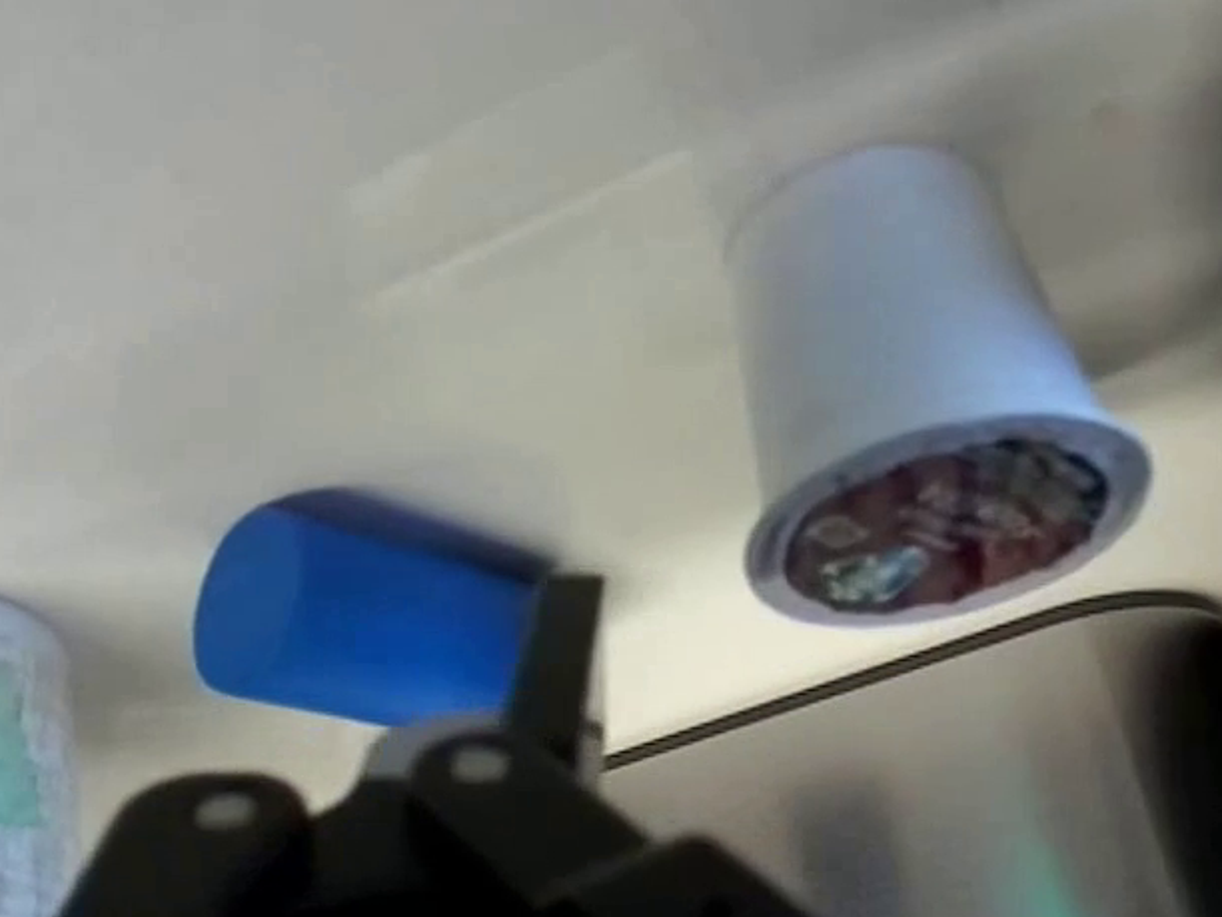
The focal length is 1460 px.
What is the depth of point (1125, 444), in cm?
16.2
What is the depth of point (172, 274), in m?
0.177
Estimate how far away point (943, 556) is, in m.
0.180
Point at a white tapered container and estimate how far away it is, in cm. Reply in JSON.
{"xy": [897, 308], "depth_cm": 16.2}
